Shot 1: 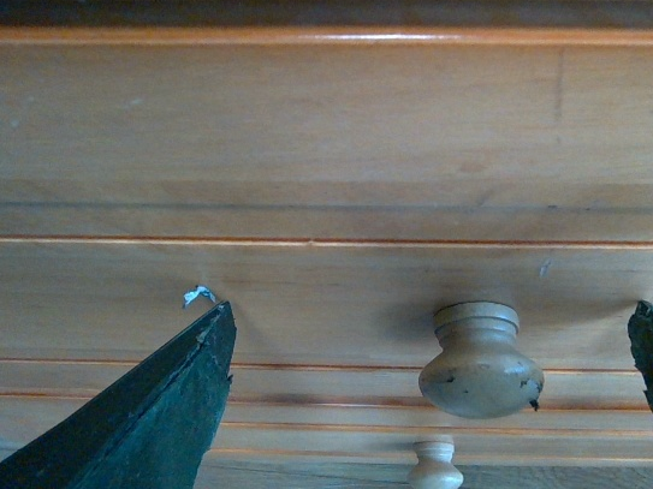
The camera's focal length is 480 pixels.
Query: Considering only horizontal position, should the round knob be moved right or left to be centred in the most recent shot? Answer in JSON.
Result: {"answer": "left"}
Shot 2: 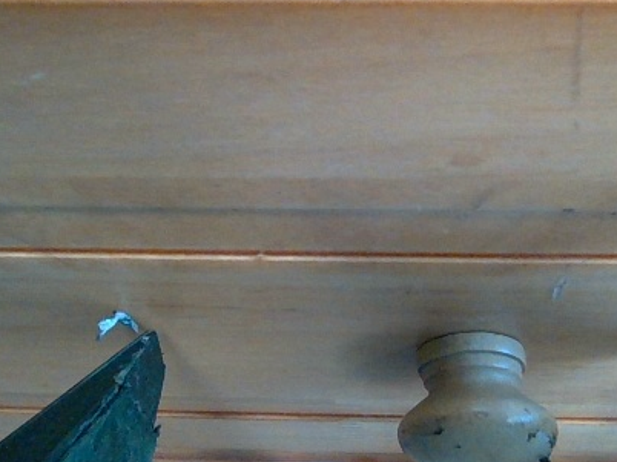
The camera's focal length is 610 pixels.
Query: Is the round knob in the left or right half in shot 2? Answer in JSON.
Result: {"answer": "right"}
